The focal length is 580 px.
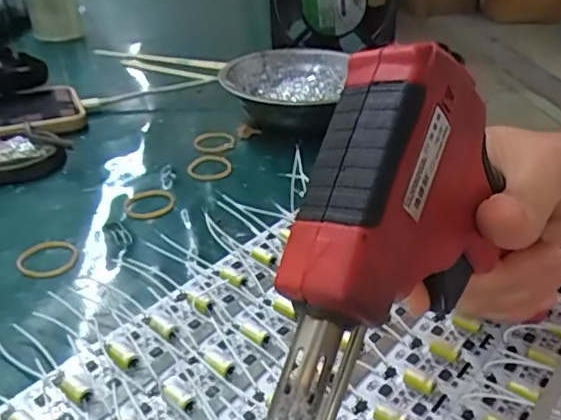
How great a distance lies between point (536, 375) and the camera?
24.0cm

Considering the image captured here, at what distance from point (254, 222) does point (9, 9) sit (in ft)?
1.857

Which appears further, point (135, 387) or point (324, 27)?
point (324, 27)

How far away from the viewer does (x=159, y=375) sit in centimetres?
24.3

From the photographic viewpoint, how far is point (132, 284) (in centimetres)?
30.1

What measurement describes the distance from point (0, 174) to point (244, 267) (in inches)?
7.93

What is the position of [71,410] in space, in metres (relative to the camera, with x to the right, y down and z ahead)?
(-0.082, 0.079, 0.228)

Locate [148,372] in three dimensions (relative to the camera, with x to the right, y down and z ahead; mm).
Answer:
(-55, 68, 244)

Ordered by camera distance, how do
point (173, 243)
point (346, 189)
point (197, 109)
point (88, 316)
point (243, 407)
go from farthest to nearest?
point (197, 109), point (173, 243), point (88, 316), point (243, 407), point (346, 189)

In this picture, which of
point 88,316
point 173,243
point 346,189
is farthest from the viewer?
point 173,243

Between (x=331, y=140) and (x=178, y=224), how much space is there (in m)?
0.194

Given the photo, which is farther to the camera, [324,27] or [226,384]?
[324,27]

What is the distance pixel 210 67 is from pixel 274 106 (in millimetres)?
207

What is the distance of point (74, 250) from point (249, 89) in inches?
8.50

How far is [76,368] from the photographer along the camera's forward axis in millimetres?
244

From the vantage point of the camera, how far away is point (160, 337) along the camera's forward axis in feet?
0.836

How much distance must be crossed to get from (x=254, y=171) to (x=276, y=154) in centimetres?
2.6

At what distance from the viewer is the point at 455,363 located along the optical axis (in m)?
0.246

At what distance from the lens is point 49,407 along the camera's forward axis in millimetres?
232

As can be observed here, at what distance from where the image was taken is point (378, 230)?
0.154 m

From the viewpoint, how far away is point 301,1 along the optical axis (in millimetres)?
551

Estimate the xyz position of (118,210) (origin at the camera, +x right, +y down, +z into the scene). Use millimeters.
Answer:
(-99, 0, 358)

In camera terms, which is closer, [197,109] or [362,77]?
[362,77]
